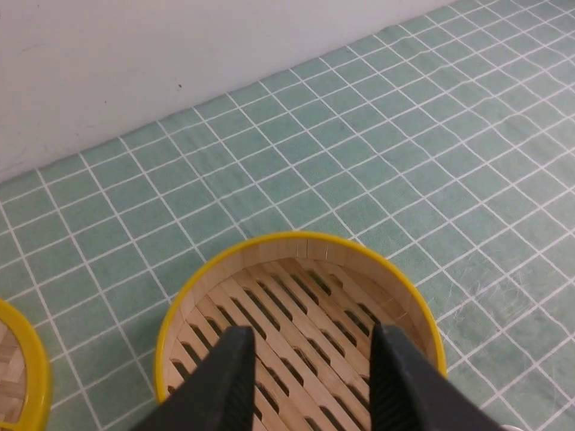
[request] What's the distance to the spot at pixel (x=401, y=37) from the camera position?
[reply] 30.7 in
[request] Which is closer to the camera if you compare the spot at pixel (x=571, y=184) and the spot at pixel (x=145, y=395)?
[reply] the spot at pixel (x=145, y=395)
[request] What is the distance between the camera and the spot at pixel (x=288, y=133)?
[reply] 25.8 in
[request] How far is the spot at pixel (x=145, y=395) from the spot at pixel (x=401, y=37)?
[reply] 23.3 in
[request] How far does the spot at pixel (x=415, y=42) lie from the point of view of this shot?
[reply] 30.4 in
